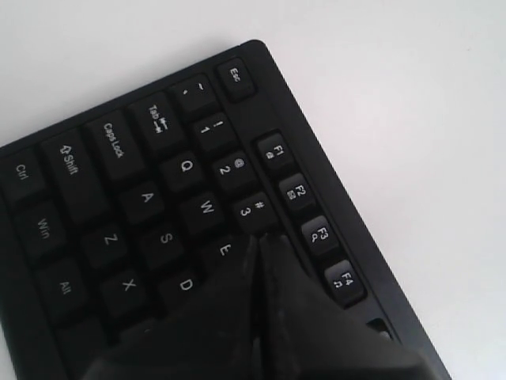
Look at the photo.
Relative to where the hand is now, is the keyboard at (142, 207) left or right? left
Suppose you drive the end effector forward by 20 mm. Would you still come up short of the keyboard? yes
